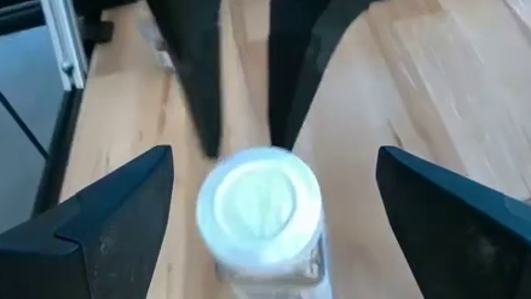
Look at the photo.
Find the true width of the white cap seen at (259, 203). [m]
0.043 m or so.

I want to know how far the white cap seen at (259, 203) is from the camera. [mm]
It's 135 mm away.

